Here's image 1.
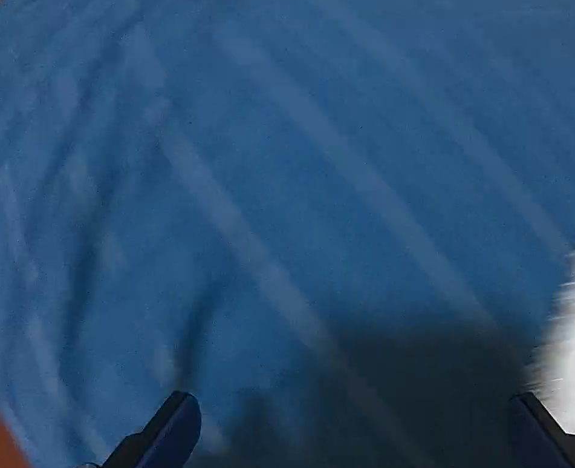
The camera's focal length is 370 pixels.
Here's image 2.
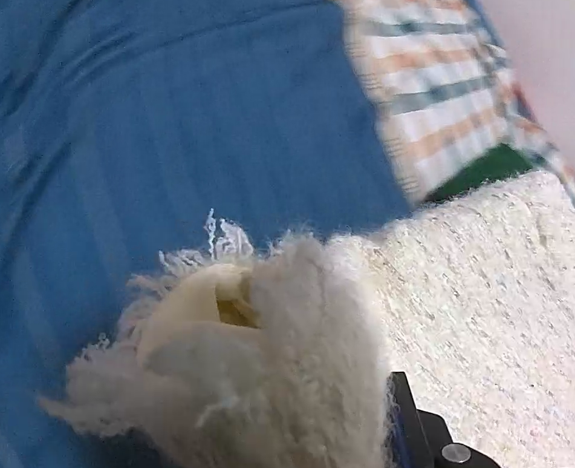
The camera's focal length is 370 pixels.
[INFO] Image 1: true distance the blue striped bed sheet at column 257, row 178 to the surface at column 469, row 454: 14 cm
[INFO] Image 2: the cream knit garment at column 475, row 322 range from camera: 15 cm
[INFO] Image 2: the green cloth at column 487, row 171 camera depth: 50 cm
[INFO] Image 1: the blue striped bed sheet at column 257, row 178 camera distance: 16 cm
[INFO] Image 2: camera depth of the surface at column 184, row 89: 30 cm
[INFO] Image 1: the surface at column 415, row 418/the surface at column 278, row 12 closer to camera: The surface at column 415, row 418
